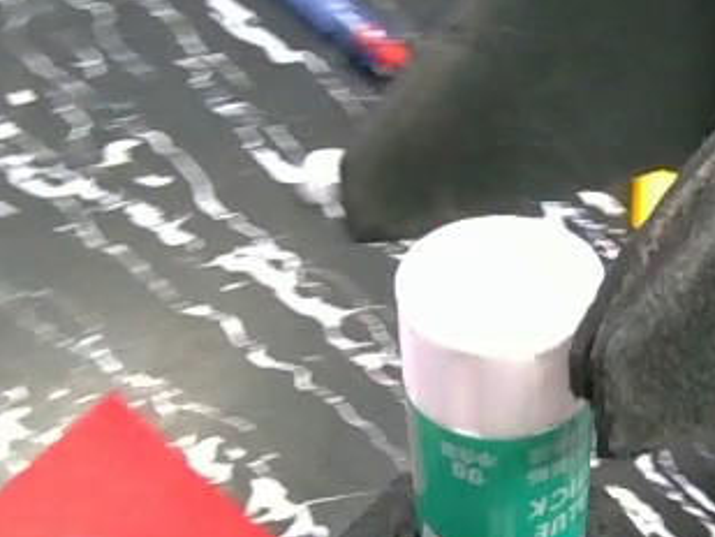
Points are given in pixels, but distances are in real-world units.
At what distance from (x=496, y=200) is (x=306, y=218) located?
1.235 feet

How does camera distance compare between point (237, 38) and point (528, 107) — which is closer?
point (528, 107)

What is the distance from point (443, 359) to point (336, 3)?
1.667ft

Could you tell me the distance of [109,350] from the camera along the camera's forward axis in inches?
18.00

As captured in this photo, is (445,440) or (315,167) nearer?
(445,440)

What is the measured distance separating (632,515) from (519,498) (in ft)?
1.462

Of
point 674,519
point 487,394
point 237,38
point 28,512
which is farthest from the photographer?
point 237,38

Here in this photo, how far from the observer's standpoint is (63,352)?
0.450 m

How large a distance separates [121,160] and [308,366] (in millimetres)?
131

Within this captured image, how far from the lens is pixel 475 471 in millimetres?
95

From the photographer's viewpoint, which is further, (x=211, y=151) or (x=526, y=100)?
(x=211, y=151)

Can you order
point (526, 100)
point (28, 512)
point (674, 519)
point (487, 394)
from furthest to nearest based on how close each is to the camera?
1. point (674, 519)
2. point (28, 512)
3. point (526, 100)
4. point (487, 394)

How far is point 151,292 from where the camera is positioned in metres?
0.476

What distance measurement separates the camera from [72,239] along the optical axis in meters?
0.475

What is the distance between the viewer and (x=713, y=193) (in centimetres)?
8.0

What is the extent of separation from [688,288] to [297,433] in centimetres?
39.9

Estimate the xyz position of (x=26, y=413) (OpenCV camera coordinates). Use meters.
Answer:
(-0.134, 0.061, 0.434)

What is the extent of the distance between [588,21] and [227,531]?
1.108ft

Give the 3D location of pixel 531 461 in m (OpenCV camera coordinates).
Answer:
(0.017, 0.019, 0.094)

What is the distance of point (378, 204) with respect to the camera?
0.141 meters

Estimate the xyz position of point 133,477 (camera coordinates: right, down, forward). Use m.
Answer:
(-0.092, 0.089, 0.432)

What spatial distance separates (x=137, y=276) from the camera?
0.477 metres

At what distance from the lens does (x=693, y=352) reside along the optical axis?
81 mm
